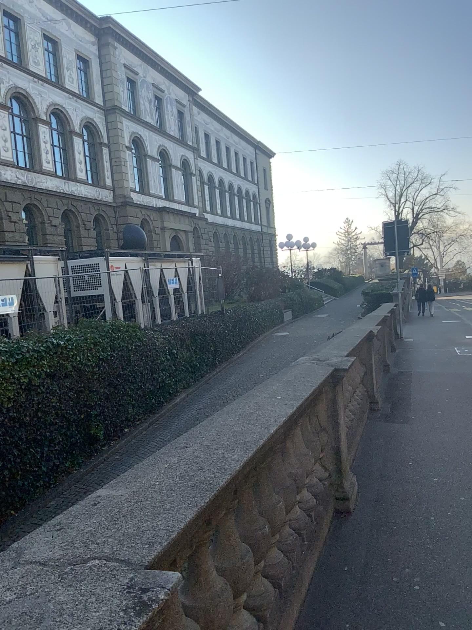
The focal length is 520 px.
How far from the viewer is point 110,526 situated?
1166 millimetres

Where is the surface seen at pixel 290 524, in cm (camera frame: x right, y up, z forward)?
(29, -113, 274)

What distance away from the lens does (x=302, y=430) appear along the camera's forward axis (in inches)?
120

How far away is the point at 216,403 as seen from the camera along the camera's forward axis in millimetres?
2547

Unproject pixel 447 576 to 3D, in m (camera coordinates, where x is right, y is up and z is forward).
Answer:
(1.16, -1.46, 2.85)

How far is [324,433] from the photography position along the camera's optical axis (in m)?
3.80

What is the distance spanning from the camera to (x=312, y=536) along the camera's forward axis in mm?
3039

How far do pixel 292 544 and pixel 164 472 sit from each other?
4.87ft

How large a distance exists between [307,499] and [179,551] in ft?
6.60

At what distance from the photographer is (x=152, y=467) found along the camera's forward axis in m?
1.54

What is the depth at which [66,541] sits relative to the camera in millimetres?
1091

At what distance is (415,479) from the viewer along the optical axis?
4.22 m

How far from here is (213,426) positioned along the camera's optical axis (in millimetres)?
2037

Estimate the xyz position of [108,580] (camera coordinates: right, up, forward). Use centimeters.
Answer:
(-23, -50, 96)

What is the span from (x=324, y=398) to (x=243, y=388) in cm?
102
